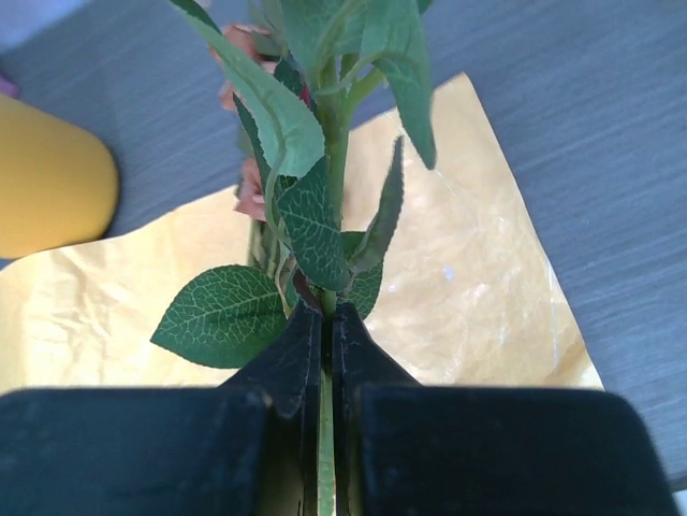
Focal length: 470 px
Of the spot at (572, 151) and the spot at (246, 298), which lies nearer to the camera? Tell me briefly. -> That's the spot at (246, 298).
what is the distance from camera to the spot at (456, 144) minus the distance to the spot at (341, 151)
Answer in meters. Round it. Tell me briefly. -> 0.19 m, approximately.
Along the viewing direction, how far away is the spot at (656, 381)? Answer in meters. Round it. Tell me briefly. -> Estimated at 0.25 m.
